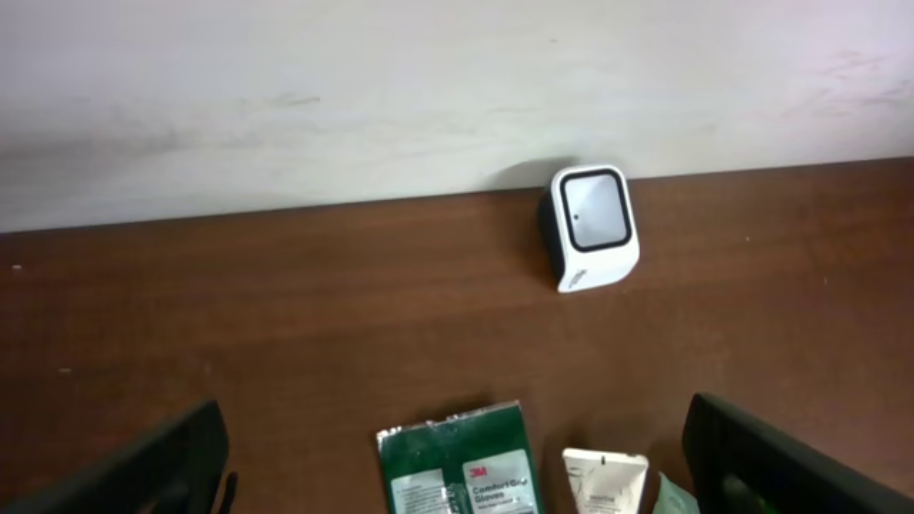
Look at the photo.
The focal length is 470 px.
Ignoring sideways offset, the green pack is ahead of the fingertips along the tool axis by 23 cm.
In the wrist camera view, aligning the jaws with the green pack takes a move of 0 cm right and 29 cm down.
